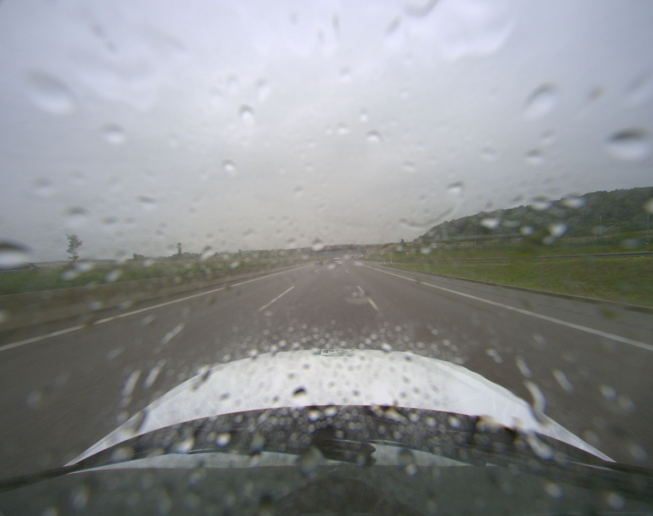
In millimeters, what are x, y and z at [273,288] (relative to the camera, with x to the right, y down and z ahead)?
(-2946, 1622, 12630)

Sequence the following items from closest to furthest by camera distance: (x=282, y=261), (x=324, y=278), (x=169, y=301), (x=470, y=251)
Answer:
1. (x=169, y=301)
2. (x=324, y=278)
3. (x=282, y=261)
4. (x=470, y=251)

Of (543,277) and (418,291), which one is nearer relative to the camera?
(418,291)

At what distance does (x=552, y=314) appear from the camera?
6186 mm

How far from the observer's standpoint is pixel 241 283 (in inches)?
615

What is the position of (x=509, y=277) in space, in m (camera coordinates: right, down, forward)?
(11.36, 1.32, 15.55)

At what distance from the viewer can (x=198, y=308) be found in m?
7.61

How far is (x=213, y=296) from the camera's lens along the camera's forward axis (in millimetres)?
9954

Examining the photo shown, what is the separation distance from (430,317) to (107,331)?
23.9ft

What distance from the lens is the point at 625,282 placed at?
9688mm

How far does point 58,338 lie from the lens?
4.88 meters

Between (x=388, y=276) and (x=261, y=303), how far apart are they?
43.5 feet

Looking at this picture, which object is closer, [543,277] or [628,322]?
[628,322]

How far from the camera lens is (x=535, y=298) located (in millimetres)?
8484

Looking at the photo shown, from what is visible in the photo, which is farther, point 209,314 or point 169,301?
point 169,301

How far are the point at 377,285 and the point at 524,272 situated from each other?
31.7 ft

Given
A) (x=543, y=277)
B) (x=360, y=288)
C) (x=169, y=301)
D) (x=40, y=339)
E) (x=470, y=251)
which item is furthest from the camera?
(x=470, y=251)

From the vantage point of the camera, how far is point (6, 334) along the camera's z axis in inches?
204

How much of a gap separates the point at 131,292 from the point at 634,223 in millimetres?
36058

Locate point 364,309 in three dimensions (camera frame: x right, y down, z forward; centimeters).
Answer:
(97, 153, 716)

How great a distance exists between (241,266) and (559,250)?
3315 cm

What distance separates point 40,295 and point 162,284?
4263 mm

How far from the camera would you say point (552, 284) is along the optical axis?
1229 centimetres
